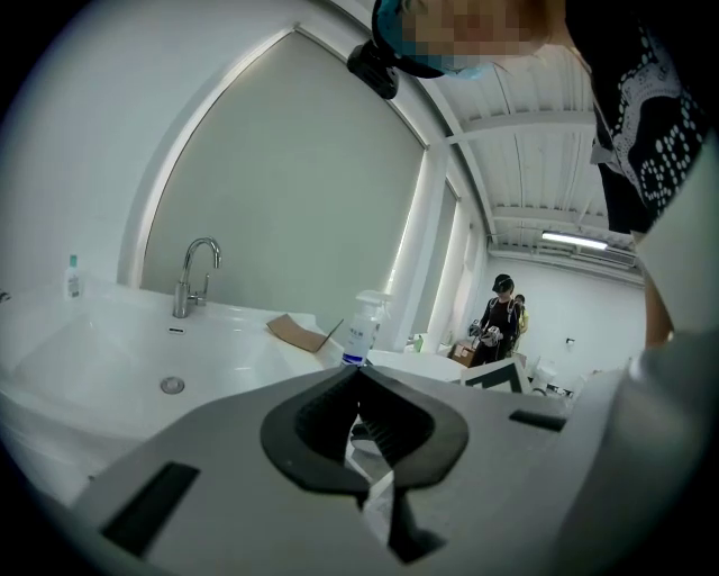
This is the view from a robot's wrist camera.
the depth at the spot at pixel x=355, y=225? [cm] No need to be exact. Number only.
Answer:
109
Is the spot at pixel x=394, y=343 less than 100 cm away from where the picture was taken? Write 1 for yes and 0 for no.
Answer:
0
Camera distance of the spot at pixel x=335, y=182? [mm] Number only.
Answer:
923
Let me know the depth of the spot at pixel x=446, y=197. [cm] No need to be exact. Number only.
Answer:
202
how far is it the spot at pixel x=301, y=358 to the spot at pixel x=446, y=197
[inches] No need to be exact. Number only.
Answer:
100
